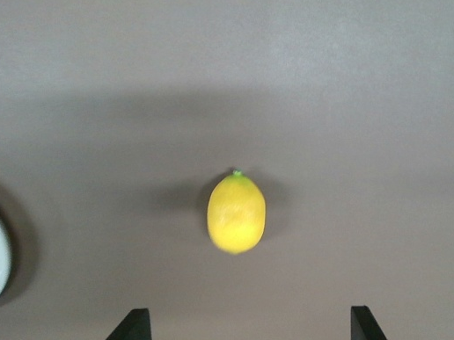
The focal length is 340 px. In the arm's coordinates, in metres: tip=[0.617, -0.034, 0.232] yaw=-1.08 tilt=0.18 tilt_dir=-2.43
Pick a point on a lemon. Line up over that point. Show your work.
Lemon: pixel (237, 204)
Going straight down, the gripper lands at: (253, 193)
Error right in the picture ≈ -0.016 m
Error up in the picture ≈ -0.007 m
Picture right, in the arm's axes = (cos(yaw), sin(yaw)) = (cos(-1.08), sin(-1.08)) = (0.471, -0.882)
Picture up, in the arm's axes = (-sin(yaw), cos(yaw)) = (0.882, 0.471)
Move = error right * picture right + error up * picture up = -0.016 * (0.471, -0.882) + (-0.007) * (0.882, 0.471) = (-0.014, 0.011) m
Target = tip + move = (0.617, -0.034) + (-0.014, 0.011) = (0.603, -0.023) m
Length of the move = sqrt((-0.014)^2 + 0.011^2) = 0.018 m
Lined up to begin with (within 0.02 m)? 0.018 < 0.02, so yes
